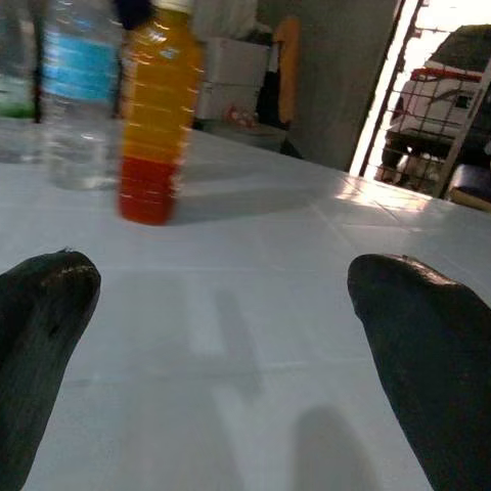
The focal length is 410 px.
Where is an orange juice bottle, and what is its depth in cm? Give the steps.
Position in the image: (163, 56)
Edge pixels: (123, 109), (193, 113)
Span in the image = sqrt((193 - 123)^2 + (113 - 109)^2) = 70 px
True span: about 5.2 cm
Distance from the camera = focal length * true span / span in the image = 410 * 5.2 / 70 = 30.5 cm
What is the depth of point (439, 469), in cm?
7.0
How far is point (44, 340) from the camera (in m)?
0.07
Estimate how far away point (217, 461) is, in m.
0.15
